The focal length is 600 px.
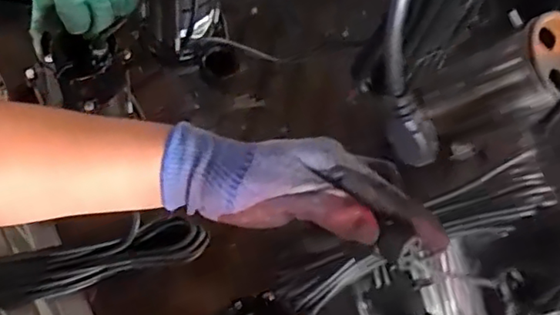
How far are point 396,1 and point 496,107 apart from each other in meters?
0.56

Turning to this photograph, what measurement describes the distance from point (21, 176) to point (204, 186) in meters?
0.13

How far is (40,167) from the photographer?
400mm

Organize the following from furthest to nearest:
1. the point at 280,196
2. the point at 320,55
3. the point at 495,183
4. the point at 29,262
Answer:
the point at 320,55 > the point at 495,183 > the point at 29,262 > the point at 280,196

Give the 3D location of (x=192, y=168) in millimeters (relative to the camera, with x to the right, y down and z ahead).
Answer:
(-60, 7, 407)

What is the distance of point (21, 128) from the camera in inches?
15.57

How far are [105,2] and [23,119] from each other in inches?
6.76

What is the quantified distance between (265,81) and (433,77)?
241 millimetres

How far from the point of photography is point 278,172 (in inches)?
15.39

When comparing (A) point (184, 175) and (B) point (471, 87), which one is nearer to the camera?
(A) point (184, 175)

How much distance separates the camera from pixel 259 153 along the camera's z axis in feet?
1.31

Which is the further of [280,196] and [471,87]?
[471,87]

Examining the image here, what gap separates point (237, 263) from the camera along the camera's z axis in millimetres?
780

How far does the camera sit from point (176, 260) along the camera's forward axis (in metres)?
0.73

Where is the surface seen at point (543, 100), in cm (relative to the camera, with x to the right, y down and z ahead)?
(30.3, -6.9, 74.3)

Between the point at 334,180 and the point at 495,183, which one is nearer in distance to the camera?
the point at 334,180

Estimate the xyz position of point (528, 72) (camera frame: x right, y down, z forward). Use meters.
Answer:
(0.285, -0.101, 0.738)

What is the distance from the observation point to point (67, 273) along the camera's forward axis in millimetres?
702

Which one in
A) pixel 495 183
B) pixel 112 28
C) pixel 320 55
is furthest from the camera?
pixel 320 55

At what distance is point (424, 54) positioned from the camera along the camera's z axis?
1.461 ft

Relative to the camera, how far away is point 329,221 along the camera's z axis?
39.5 cm

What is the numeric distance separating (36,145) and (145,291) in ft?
1.46

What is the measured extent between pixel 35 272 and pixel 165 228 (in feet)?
0.53
